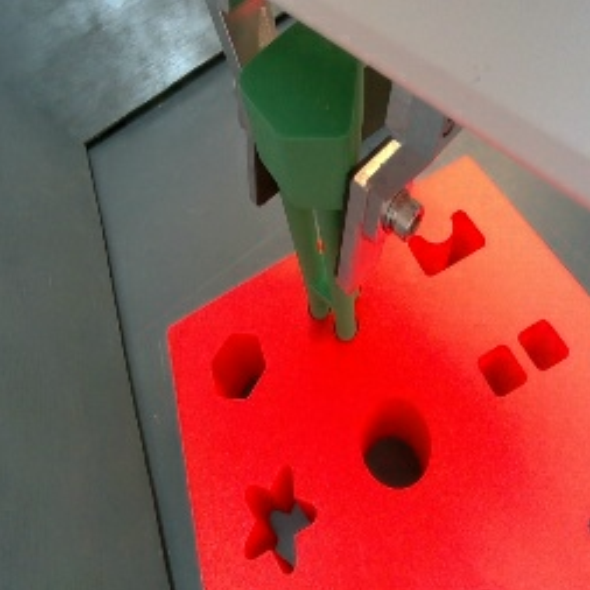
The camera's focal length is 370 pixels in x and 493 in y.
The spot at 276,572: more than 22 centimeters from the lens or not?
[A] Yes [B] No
B
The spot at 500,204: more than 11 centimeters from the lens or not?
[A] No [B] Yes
B
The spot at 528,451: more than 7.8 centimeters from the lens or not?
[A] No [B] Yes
B
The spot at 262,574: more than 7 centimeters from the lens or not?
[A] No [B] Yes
B
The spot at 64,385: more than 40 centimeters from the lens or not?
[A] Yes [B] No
B
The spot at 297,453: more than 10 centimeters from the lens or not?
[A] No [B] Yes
B
